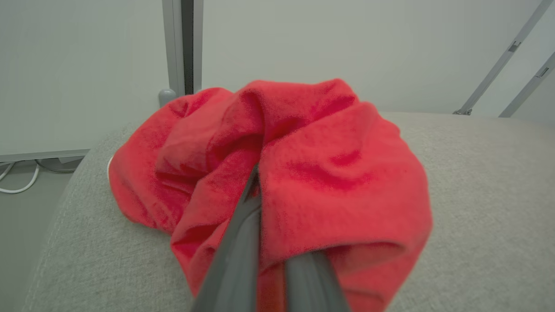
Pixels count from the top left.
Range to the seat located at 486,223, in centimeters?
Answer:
19.2 centimeters.
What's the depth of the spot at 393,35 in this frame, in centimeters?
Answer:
61.0 centimeters.
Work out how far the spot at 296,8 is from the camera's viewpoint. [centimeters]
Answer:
48.1 centimeters.
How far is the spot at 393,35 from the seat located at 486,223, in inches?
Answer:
23.0 inches.
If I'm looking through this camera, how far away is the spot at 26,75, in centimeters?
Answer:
38.2 centimeters.
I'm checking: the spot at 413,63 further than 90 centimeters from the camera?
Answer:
No.
